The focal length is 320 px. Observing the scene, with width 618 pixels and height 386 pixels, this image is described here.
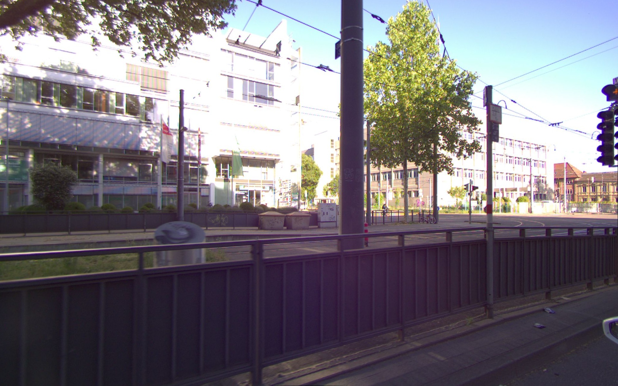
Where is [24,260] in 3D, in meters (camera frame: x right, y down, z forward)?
(-7.02, 1.53, 7.74)

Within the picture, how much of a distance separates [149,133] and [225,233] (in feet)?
92.4

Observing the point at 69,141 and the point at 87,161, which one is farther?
the point at 87,161

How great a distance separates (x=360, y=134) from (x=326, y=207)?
1593 centimetres

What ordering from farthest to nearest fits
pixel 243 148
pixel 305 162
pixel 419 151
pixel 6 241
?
pixel 305 162, pixel 243 148, pixel 419 151, pixel 6 241

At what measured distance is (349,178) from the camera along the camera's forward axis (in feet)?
11.9

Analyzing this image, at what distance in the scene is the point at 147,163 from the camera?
41289 millimetres

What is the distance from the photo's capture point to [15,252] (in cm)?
891

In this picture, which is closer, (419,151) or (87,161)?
(419,151)

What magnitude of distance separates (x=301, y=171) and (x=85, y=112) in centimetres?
3382

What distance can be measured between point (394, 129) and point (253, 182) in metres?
26.6

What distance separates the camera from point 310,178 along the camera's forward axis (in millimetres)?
55347

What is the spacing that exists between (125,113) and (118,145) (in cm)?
340

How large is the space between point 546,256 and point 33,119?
1559 inches

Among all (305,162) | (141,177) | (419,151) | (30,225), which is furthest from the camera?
(305,162)

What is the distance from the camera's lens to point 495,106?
3.53 meters

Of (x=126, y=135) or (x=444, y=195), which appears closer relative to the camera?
(x=126, y=135)

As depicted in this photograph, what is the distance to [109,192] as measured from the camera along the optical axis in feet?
113

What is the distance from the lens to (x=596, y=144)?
26.4ft

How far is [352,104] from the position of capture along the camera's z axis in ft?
12.0

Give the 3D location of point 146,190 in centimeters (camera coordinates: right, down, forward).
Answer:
(-1887, -57, 3620)

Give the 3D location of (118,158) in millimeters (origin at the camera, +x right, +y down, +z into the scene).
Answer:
(-21234, -3903, 34842)

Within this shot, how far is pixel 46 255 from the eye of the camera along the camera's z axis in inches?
348
